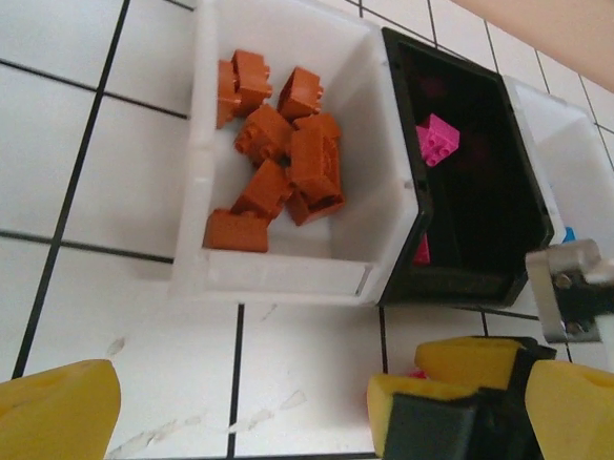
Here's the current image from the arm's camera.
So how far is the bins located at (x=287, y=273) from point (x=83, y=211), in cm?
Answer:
11.4
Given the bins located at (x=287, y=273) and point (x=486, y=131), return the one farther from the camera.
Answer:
point (x=486, y=131)
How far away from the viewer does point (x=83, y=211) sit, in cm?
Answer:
22.3
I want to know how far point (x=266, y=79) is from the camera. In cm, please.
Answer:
27.9
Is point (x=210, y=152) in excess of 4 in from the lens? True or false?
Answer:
true
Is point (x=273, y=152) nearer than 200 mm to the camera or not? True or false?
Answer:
false
